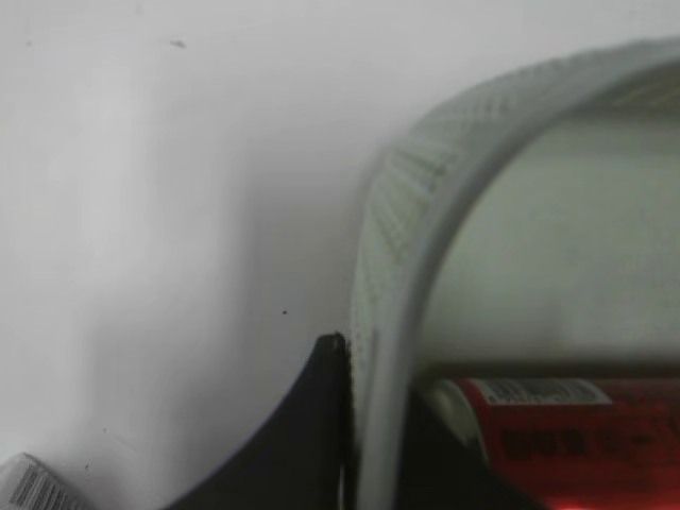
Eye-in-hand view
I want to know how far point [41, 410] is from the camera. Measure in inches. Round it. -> 7 in
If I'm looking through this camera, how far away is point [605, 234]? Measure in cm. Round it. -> 17 cm
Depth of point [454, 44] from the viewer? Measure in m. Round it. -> 0.18 m
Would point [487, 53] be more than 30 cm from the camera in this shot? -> no
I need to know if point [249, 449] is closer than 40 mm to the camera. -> no
